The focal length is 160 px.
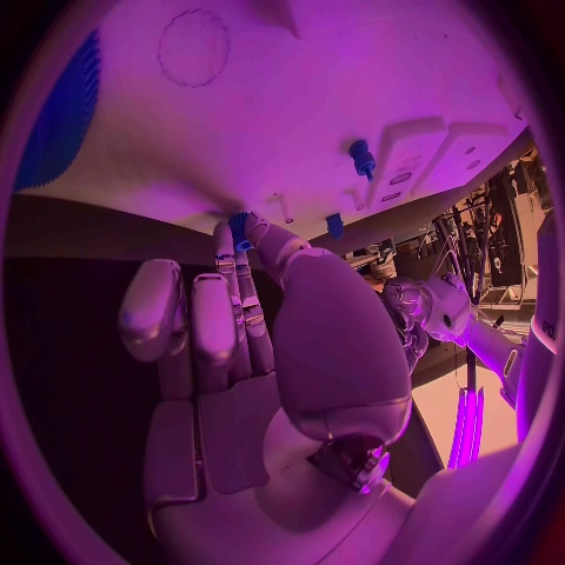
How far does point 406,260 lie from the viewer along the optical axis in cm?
110.2

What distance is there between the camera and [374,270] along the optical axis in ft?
5.331

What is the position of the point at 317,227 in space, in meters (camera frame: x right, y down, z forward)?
(0.056, -0.063, 0.218)

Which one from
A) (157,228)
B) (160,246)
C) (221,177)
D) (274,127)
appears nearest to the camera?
(274,127)

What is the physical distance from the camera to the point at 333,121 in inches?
2.61

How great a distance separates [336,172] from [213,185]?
92mm

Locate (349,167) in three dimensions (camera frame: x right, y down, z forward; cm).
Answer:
(5.7, -7.4, 10.6)

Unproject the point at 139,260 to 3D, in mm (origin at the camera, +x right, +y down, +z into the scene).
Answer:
(-165, -21, 145)

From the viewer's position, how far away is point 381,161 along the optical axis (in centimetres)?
9.5

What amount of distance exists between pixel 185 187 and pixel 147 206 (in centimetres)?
3.0

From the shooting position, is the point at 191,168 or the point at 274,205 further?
the point at 274,205

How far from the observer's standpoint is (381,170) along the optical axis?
0.335 ft

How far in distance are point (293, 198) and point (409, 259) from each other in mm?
1479

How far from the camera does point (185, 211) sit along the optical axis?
0.102m

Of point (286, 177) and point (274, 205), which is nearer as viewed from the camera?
point (286, 177)

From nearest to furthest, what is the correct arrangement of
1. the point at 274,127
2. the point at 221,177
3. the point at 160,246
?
the point at 274,127, the point at 221,177, the point at 160,246

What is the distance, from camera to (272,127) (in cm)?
6.5

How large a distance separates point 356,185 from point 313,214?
0.057 meters

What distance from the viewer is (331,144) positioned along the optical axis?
0.269 feet

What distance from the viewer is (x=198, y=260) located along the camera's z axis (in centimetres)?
22.3

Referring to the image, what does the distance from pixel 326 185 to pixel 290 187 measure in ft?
0.114

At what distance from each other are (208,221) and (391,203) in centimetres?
22.6

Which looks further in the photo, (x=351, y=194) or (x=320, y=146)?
(x=351, y=194)
